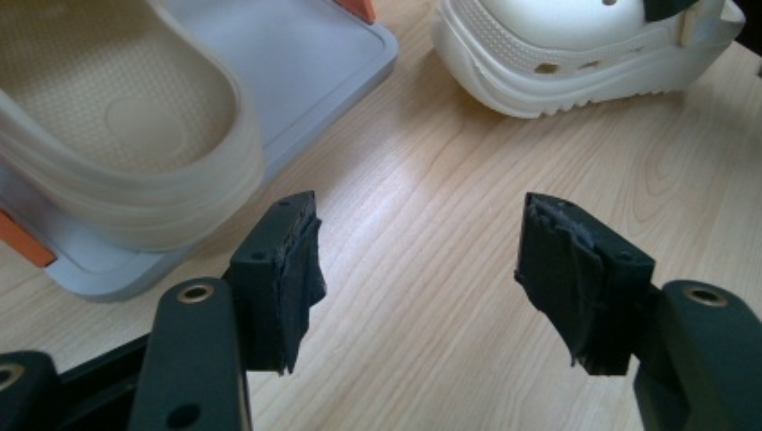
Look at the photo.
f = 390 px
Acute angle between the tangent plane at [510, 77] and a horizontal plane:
79 degrees
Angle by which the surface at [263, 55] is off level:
1 degree
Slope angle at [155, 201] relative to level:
73 degrees
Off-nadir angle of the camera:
30 degrees
